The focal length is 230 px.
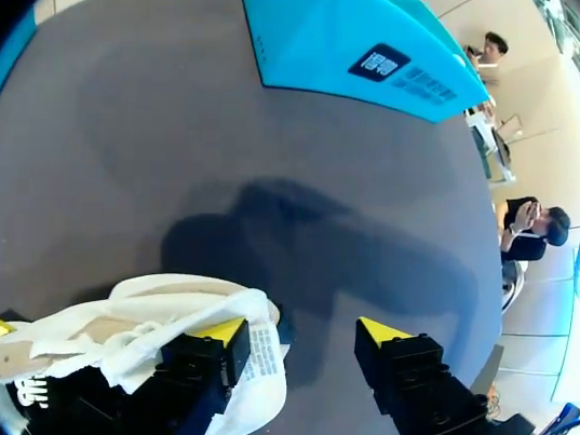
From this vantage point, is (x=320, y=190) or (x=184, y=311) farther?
(x=320, y=190)

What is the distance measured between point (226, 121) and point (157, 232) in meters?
0.110

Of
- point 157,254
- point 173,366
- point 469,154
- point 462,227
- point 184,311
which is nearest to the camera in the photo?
point 173,366

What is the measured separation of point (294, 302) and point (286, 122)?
0.167m

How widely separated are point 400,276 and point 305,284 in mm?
128

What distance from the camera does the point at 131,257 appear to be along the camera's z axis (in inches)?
5.32

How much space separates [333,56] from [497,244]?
2.198ft

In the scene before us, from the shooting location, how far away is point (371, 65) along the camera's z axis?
19.1 centimetres

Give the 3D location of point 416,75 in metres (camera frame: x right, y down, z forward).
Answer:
(0.148, -0.178, 0.205)

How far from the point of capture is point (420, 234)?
10.60 inches

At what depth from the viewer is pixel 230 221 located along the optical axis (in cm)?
17.2

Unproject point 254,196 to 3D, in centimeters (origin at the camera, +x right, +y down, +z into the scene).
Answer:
(-2.9, -1.7, 18.4)

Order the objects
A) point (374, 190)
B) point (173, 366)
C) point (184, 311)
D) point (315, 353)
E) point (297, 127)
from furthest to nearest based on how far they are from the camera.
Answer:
point (374, 190)
point (297, 127)
point (315, 353)
point (184, 311)
point (173, 366)

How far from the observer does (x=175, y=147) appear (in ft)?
0.532

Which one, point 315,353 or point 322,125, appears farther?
point 322,125

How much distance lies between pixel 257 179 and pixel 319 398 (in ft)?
0.712

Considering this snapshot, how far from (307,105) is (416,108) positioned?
20.2 centimetres

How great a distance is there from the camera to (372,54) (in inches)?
6.81

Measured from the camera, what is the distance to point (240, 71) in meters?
0.199

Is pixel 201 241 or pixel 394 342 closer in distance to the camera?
pixel 394 342

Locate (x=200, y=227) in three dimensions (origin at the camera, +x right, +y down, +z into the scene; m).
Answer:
(-0.067, 0.006, 0.162)

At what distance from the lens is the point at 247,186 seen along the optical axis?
18.3 cm

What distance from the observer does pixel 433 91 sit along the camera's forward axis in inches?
9.46
